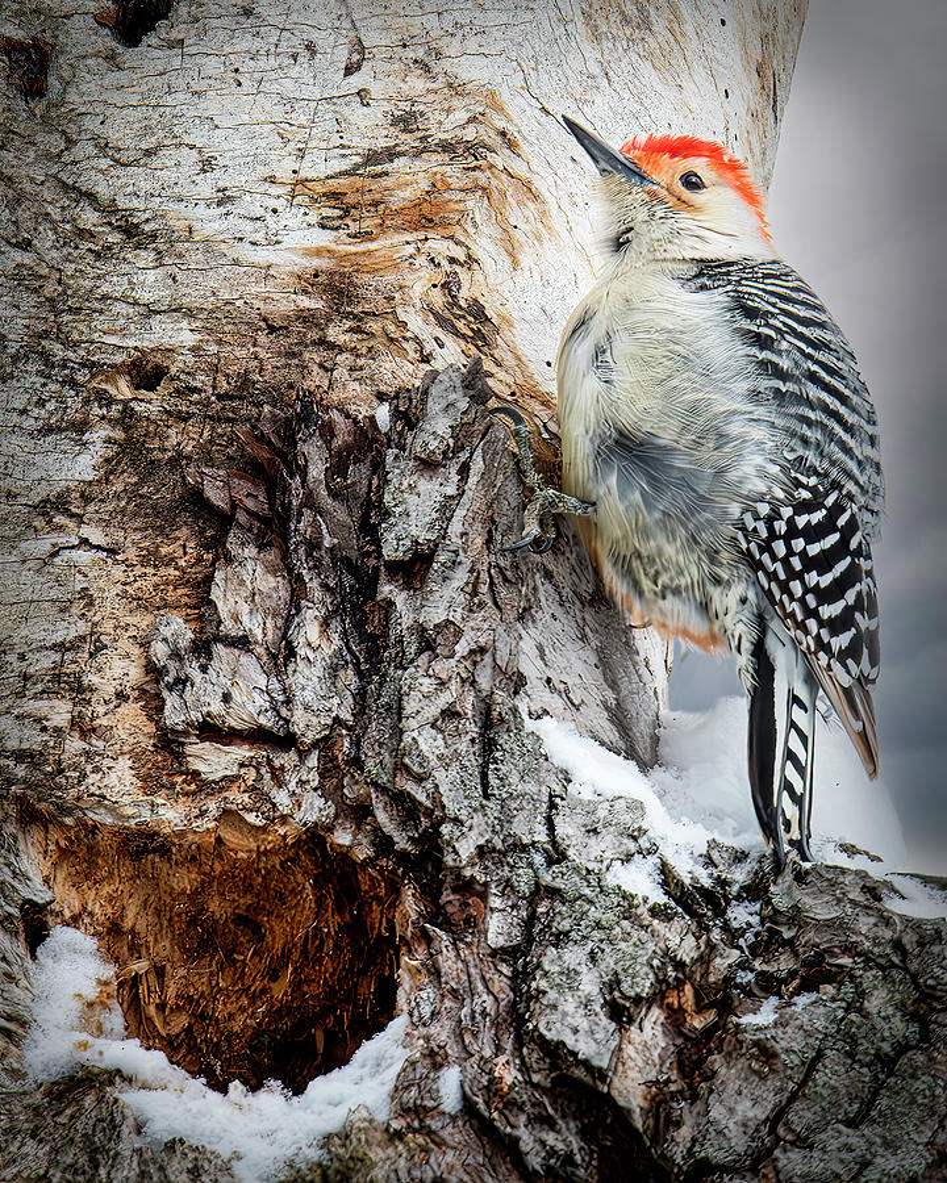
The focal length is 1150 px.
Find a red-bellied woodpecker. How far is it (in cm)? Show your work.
Position in the image: (726, 455)
Endpoints: (642, 139), (805, 855)
Size in the image = √((805 - 642)² + (855 - 139)²) = 734 px
True size ≈ 20.5 cm
Distance from the camera = focal length · true size / size in the image = 1150 · 20.5 / 734 = 32.1 cm
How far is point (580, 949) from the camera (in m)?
0.243
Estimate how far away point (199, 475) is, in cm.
29.2
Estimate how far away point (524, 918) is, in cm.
24.9
